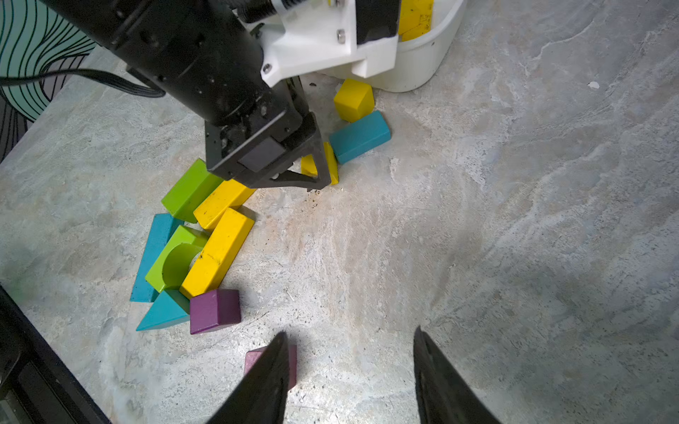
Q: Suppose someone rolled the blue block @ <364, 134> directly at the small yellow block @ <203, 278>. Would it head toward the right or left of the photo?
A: left
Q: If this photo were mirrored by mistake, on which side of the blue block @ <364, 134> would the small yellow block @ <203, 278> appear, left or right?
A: right
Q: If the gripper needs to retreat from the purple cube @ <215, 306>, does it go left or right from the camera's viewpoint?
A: right
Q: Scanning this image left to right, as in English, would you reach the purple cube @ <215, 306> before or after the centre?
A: before
